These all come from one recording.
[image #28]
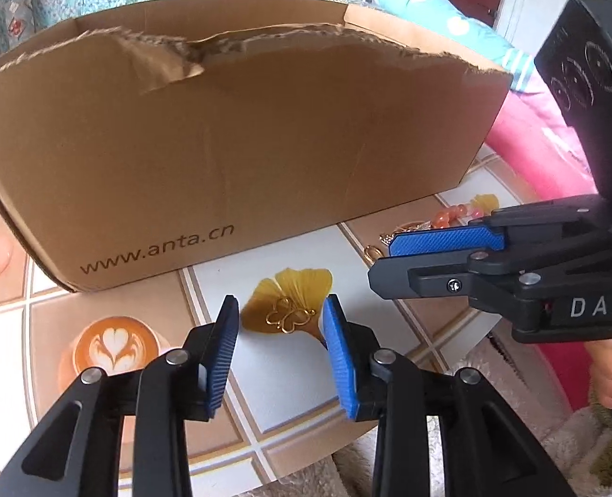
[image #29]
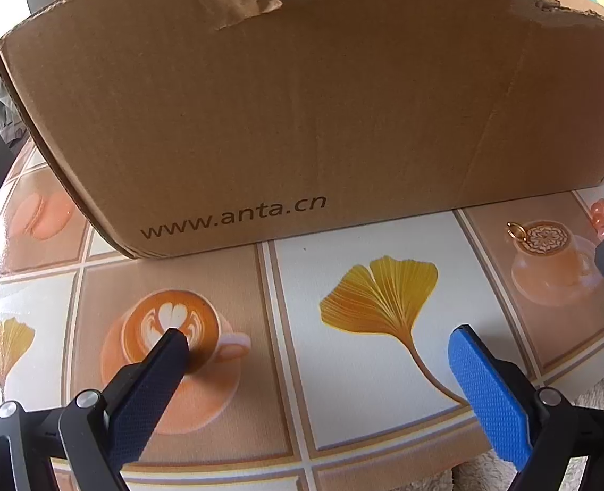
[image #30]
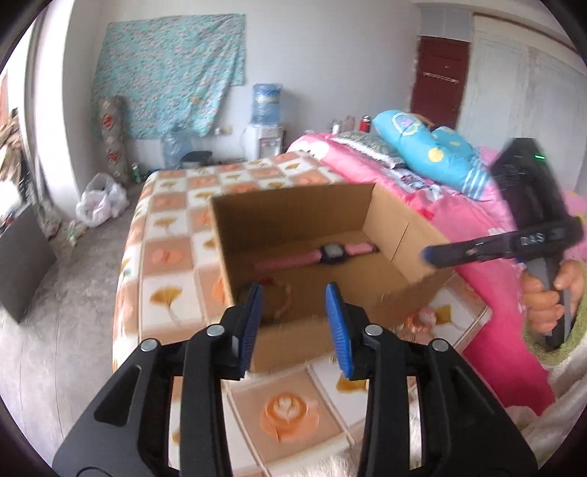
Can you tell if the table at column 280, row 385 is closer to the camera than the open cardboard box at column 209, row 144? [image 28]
No.
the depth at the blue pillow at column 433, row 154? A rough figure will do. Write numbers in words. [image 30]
Twenty-six inches.
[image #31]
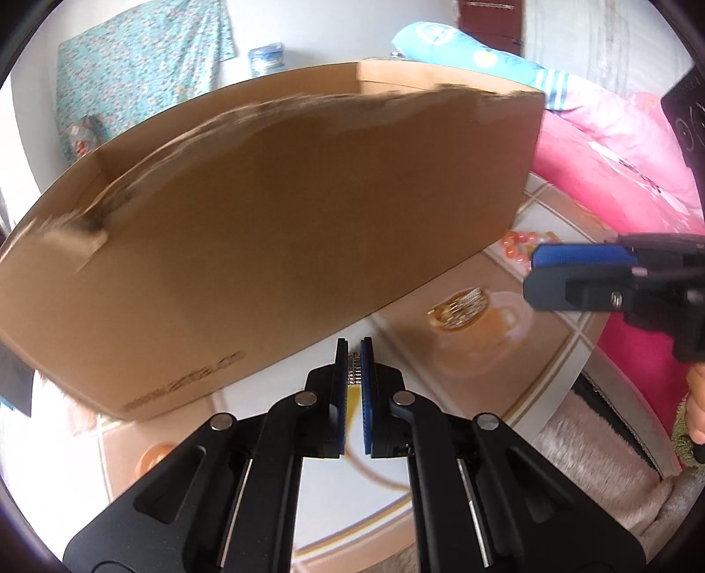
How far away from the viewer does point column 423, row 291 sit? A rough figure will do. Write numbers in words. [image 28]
Four inches.
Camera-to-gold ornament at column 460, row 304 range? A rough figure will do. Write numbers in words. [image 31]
Six inches.
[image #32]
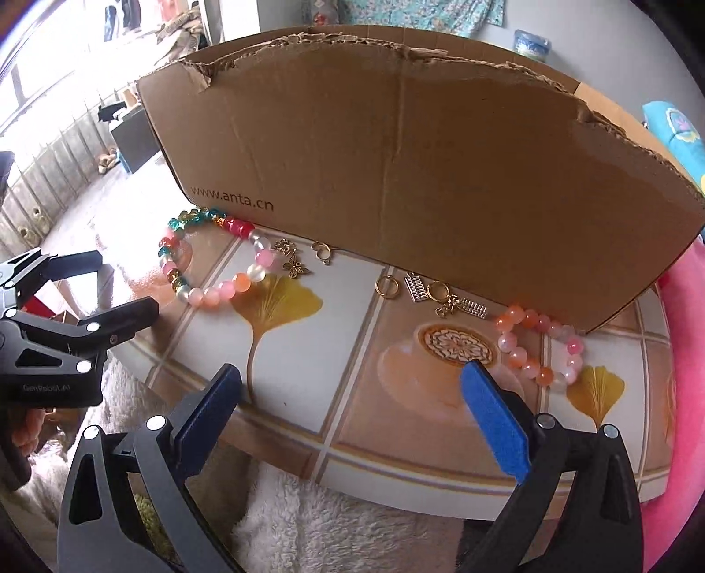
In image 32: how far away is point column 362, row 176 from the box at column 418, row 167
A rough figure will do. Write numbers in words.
One inch.
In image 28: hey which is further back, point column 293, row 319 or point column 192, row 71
Point column 293, row 319.
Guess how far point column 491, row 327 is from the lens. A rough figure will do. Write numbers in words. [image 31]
Five inches.
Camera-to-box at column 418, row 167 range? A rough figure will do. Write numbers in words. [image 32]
Three inches.
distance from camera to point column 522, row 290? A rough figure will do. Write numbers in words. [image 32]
Four inches.
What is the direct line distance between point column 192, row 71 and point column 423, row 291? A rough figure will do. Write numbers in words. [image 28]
Four inches.
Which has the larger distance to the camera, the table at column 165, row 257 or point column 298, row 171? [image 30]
Point column 298, row 171.
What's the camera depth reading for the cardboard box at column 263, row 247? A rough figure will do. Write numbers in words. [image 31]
Three inches.
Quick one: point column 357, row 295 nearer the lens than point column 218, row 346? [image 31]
No.
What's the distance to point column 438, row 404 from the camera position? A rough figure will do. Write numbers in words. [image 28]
Three inches.
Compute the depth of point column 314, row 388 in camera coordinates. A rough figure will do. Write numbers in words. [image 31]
Three inches.
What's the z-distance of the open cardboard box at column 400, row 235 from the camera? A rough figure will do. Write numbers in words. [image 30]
Fourteen inches.
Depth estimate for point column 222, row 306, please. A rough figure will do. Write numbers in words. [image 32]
Five inches.
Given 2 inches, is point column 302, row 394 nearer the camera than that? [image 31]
No.
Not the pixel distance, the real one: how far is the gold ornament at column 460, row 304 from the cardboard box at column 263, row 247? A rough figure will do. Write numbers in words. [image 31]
Four inches.
